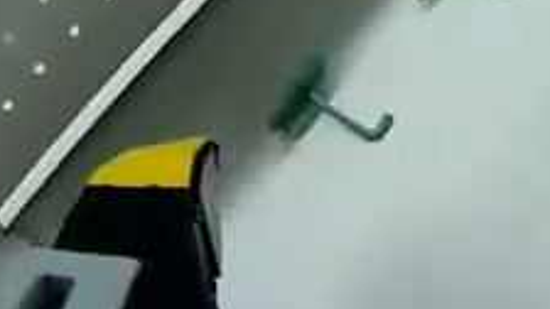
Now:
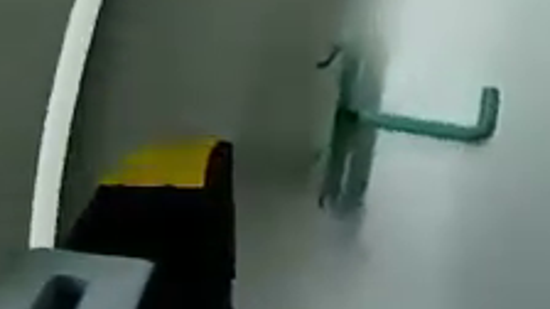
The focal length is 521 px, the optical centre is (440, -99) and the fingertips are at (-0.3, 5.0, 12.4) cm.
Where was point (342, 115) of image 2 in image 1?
[304, 89]
